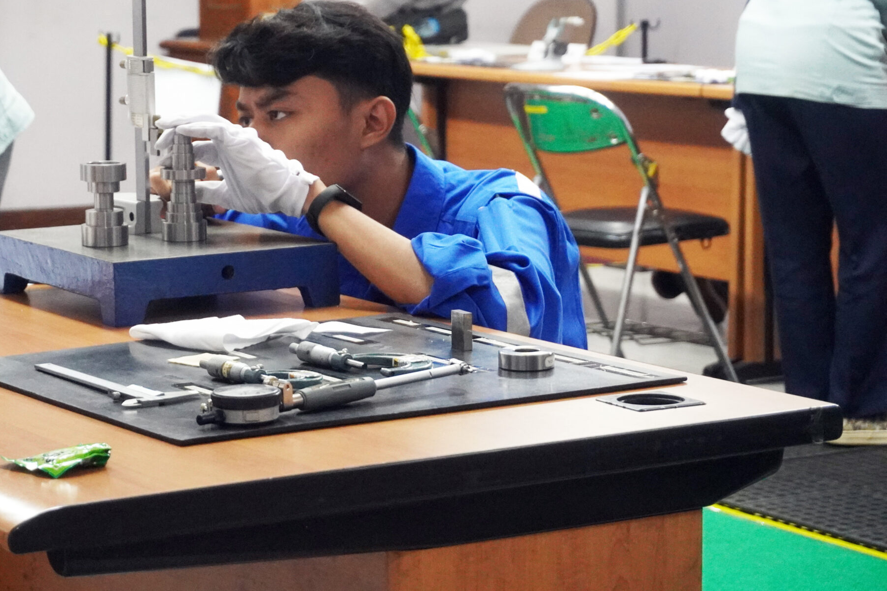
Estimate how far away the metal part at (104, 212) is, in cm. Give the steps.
Endpoints: (105, 160), (106, 247)
Real size ≈ 9.1 cm
Apparent size = √((106 - 105)² + (247 - 160)²) = 87 px
Focal length ≈ 2620 px
Depth = focal length · real size / apparent size = 2620 · 9.1 / 87 = 274.0 cm
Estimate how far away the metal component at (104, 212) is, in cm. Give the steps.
Endpoints: (103, 160), (105, 247)
Real size ≈ 9.1 cm
Apparent size = √((105 - 103)² + (247 - 160)²) = 87 px
Depth = focal length · real size / apparent size = 2620 · 9.1 / 87 = 274.0 cm
